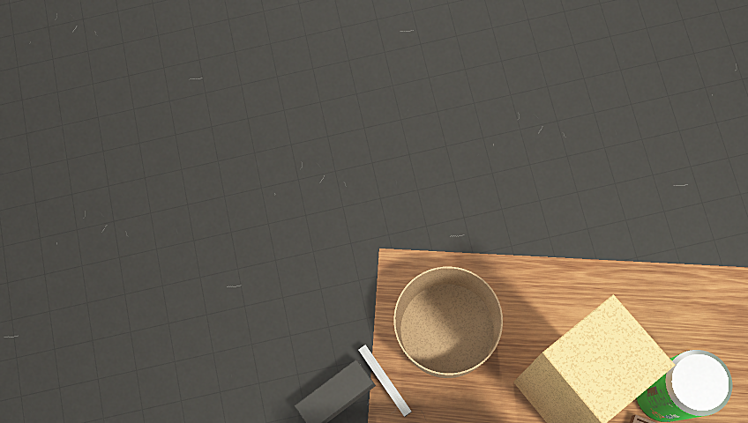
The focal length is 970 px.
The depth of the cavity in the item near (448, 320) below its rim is 6.7 centimeters.
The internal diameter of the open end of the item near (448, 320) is 9.5 centimeters.
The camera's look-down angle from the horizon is 75 deg.
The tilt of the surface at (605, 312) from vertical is 90 deg.
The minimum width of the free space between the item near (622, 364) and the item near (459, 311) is 3.0 centimeters.
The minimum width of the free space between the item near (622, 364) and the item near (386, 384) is 10.0 centimeters.
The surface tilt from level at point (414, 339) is 0 deg.
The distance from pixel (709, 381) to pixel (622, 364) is 15.4 centimeters.
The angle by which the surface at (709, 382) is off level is 0 deg.
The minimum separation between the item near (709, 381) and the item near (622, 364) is 2.2 centimeters.
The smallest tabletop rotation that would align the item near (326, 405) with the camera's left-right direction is 37 deg.
